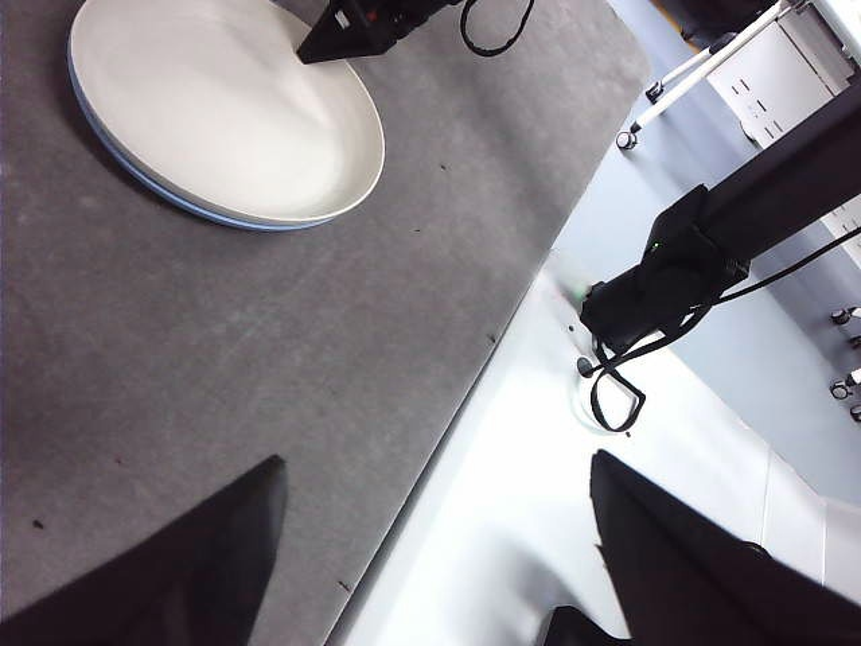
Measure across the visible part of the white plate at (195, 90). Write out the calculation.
True size ≈ 20.8 cm
Edge pixels: (88, 114), (377, 114)
Apparent size = 377 - 88 = 289 px
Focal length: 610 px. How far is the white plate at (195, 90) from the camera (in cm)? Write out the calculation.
Distance from the camera = focal length · true size / apparent size = 610 · 20.8 / 289 = 43.9 cm
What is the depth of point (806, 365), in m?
2.295
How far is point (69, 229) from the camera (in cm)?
33.6
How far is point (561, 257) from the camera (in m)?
0.589
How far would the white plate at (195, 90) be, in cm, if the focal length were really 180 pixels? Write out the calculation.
Distance from the camera = focal length · true size / apparent size = 180 · 20.8 / 289 = 13.0 cm
